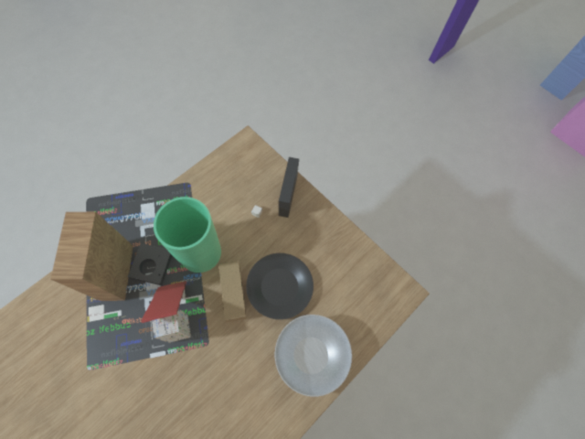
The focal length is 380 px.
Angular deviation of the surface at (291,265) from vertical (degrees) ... 64
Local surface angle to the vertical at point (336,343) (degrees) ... 45
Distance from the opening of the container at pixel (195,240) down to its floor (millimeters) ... 202
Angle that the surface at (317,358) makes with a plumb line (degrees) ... 90
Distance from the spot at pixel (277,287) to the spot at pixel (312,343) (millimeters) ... 158
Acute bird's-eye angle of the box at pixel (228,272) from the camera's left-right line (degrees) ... 80
